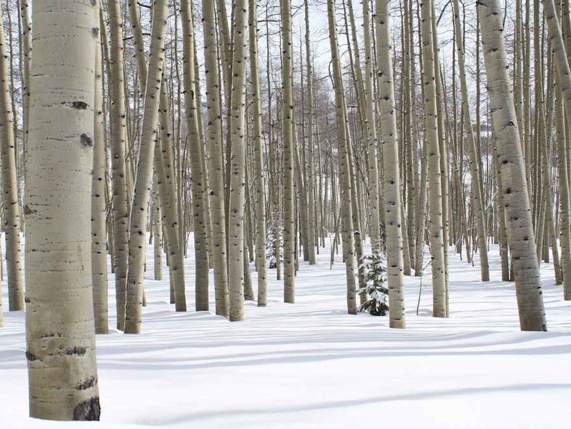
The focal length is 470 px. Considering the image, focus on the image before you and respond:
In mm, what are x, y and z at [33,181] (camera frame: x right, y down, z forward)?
(-743, -98, 1358)

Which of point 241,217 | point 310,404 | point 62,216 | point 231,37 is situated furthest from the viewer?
point 231,37

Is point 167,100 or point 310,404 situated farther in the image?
point 167,100

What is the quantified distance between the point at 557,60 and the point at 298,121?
14.7m

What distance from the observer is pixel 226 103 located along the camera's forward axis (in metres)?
7.02

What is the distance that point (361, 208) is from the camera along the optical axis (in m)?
18.7

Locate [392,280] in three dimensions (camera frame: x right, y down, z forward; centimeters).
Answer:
(98, 61, 432)

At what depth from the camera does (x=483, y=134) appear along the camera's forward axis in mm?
40020

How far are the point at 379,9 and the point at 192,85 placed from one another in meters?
2.16

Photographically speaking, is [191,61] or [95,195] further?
[191,61]

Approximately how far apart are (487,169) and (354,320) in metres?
14.9

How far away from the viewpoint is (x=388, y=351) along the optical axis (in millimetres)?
2615

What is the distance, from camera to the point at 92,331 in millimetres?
1440

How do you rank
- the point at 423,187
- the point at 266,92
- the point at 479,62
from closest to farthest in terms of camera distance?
the point at 423,187 → the point at 479,62 → the point at 266,92

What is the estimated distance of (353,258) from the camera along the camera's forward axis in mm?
6227

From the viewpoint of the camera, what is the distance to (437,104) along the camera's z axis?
7.27 m

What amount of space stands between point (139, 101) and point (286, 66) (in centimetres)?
546

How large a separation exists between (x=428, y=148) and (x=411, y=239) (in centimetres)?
691

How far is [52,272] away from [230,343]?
1.78 metres

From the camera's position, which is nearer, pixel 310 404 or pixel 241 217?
pixel 310 404

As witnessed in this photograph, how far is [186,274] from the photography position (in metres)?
12.3

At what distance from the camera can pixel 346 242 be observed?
6.25m

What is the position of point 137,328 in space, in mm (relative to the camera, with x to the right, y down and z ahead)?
(-1275, 982, 3993)
